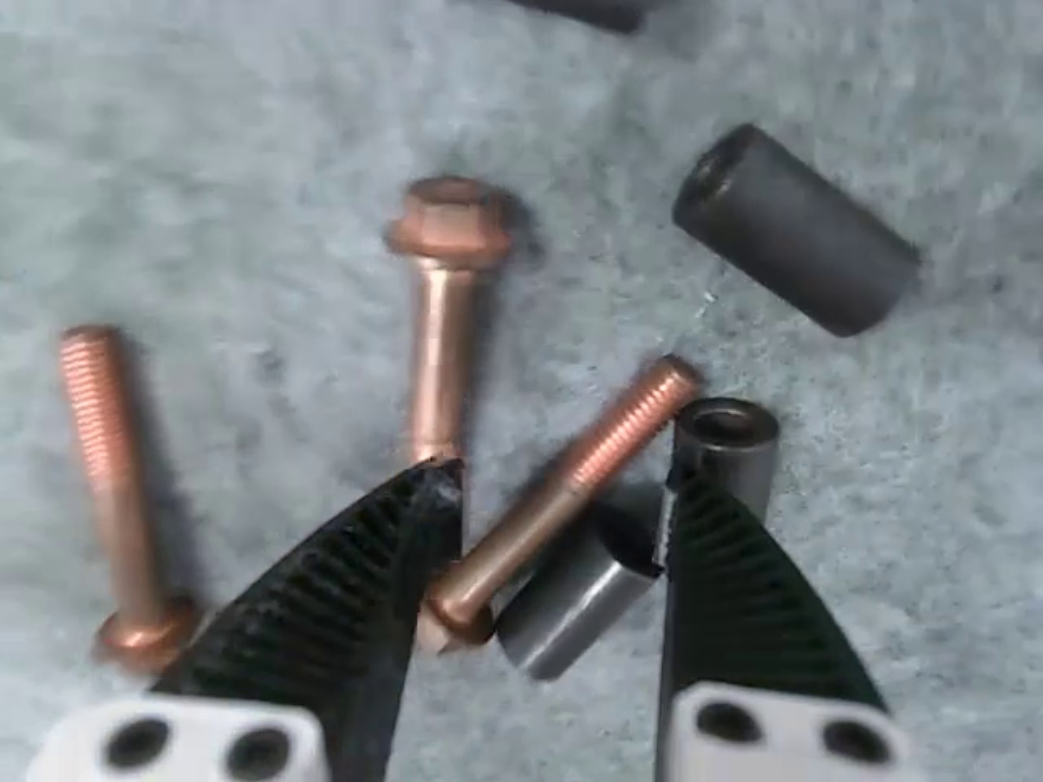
Between the dark sleeve at (799, 228) and the grey sleeve at (571, 608), the one more in the foreground is the dark sleeve.
The estimated distance from the dark sleeve at (799, 228) to the copper bolt at (563, 479) is 61 mm.
End to end, the dark sleeve at (799, 228) spans about 37 mm.
